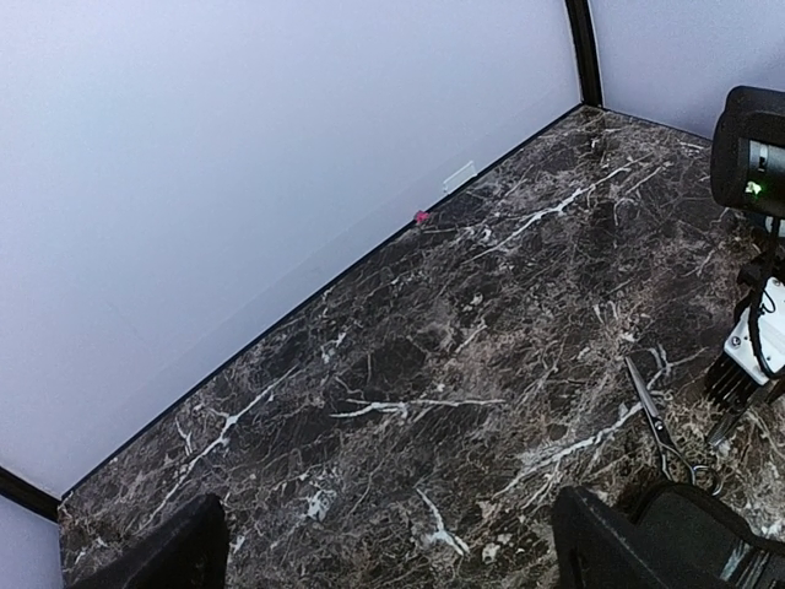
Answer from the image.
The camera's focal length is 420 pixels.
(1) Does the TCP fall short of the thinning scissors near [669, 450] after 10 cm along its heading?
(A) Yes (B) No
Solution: (A) Yes
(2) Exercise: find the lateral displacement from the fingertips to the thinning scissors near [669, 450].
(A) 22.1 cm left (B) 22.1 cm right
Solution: (B) 22.1 cm right
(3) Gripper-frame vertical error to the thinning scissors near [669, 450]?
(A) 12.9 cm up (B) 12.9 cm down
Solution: (B) 12.9 cm down
